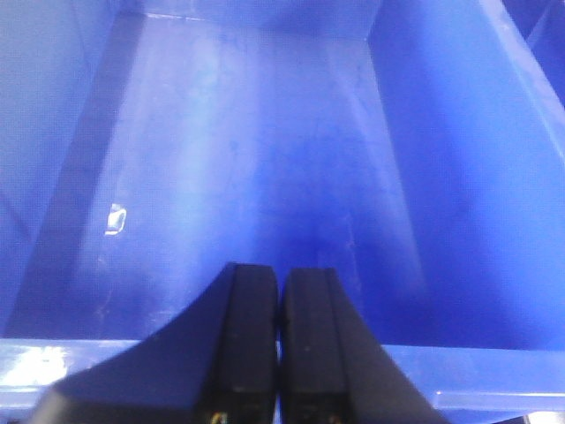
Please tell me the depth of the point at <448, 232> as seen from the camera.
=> around 329 mm
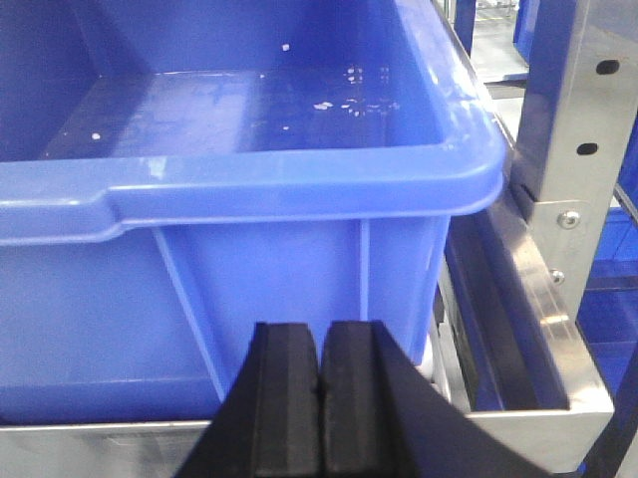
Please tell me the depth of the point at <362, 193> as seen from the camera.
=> around 144 mm
